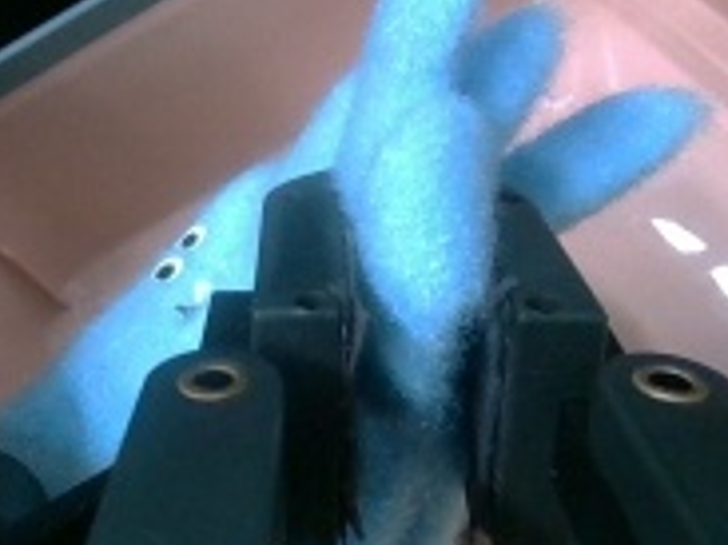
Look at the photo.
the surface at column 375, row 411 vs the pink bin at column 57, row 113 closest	The surface at column 375, row 411.
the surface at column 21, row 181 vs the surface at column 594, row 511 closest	The surface at column 594, row 511.
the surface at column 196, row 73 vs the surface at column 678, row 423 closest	The surface at column 678, row 423.
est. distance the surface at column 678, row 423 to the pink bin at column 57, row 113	23.3 centimetres.
